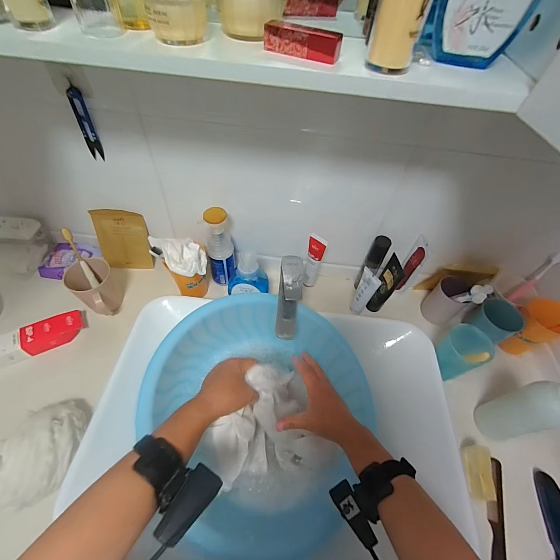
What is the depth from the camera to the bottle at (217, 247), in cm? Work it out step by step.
Opposite edges: (215, 206), (224, 286)
Actual size across the line of sight ≈ 17.2 cm
Size in the image = √((224 - 215)² + (286 - 206)²) = 81 px
Focal length ≈ 290 px
Depth = focal length × actual size / size in the image = 290 × 17.2 / 81 = 61.6 cm
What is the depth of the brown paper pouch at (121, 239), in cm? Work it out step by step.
Opposite edges: (88, 211), (153, 268)
Actual size across the line of sight ≈ 20.2 cm
Size in the image = √((153 - 88)² + (268 - 211)²) = 86 px
Depth = focal length × actual size / size in the image = 290 × 20.2 / 86 = 68.1 cm
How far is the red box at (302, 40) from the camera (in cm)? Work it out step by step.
Opposite edges: (263, 34), (340, 50)
Actual size across the line of sight ≈ 7.8 cm
Size in the image = √((340 - 263)² + (50 - 34)²) = 79 px
Depth = focal length × actual size / size in the image = 290 × 7.8 / 79 = 28.6 cm
